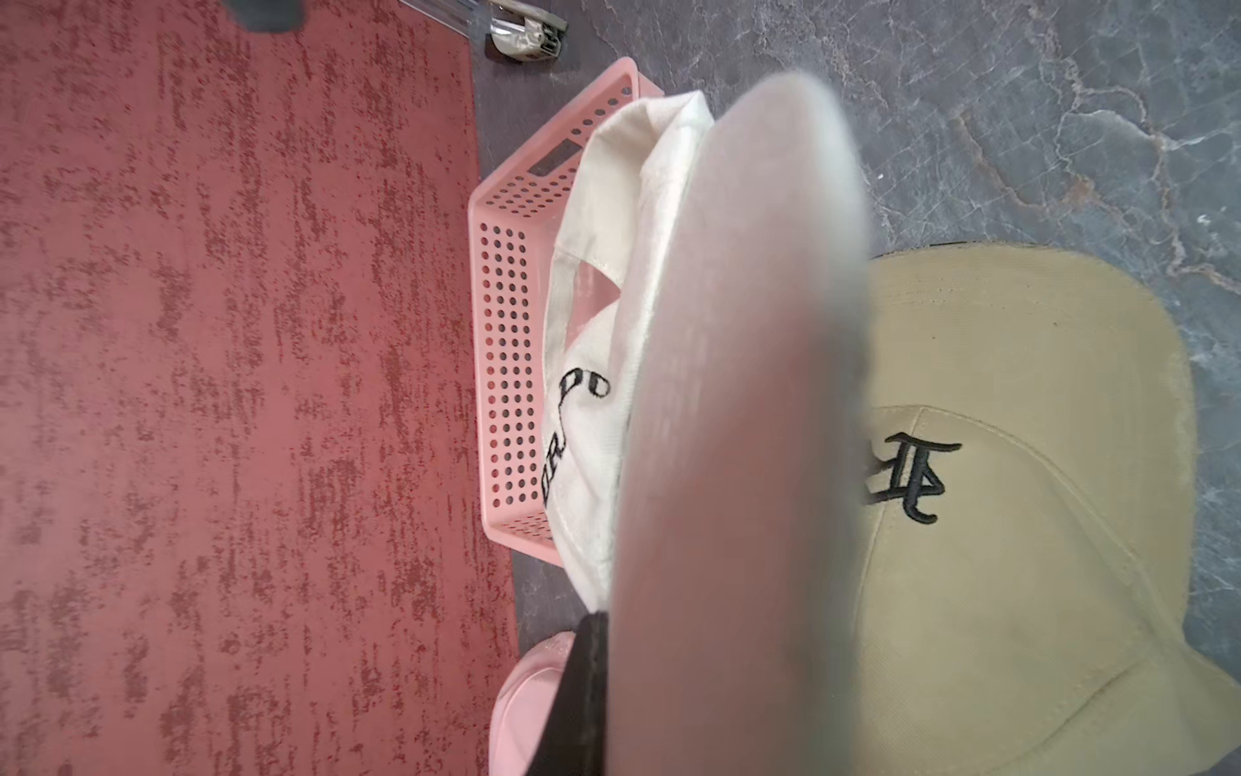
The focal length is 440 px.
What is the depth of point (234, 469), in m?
0.43
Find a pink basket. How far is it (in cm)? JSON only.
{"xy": [519, 198], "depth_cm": 45.9}
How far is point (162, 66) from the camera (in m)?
0.44
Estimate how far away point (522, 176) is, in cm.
41.9
